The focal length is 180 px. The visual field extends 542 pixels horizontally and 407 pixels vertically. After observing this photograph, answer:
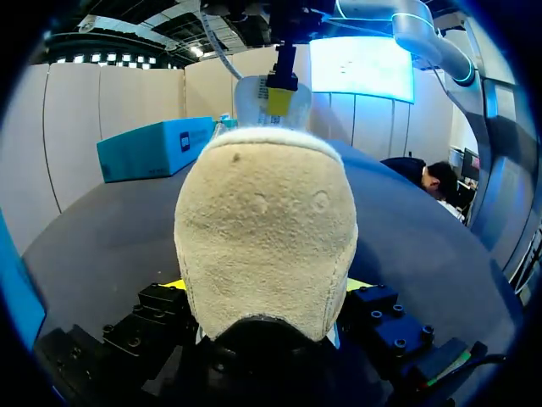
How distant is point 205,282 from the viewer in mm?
53

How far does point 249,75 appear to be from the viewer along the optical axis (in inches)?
72.95

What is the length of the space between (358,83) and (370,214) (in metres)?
1.630

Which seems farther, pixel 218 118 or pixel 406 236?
pixel 218 118

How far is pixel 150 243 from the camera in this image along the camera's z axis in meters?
0.179

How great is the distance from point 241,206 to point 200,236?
0.017 m

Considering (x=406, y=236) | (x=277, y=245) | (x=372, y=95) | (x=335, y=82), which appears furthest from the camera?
(x=335, y=82)

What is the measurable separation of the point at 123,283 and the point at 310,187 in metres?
0.190

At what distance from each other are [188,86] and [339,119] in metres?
2.246

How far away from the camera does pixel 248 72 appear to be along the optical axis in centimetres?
183.9

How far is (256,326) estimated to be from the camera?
0.155 ft

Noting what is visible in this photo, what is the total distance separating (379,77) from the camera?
1.015 meters

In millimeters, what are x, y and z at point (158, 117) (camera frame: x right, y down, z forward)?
(-1568, -1283, 1956)

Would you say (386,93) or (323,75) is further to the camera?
(323,75)

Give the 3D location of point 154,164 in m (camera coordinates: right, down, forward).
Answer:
(-0.291, -0.109, 0.379)

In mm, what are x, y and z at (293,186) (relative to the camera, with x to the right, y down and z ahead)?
(7, -6, 49)

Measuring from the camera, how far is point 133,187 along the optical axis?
1.138 feet

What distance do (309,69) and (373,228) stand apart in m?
2.169

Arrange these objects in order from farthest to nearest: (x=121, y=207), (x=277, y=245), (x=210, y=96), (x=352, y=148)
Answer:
(x=210, y=96), (x=352, y=148), (x=121, y=207), (x=277, y=245)

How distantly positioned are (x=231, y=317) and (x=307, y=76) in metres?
2.289

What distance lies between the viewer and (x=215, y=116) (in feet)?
7.433

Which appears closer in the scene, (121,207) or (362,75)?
(121,207)

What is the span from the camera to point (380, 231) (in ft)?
0.657
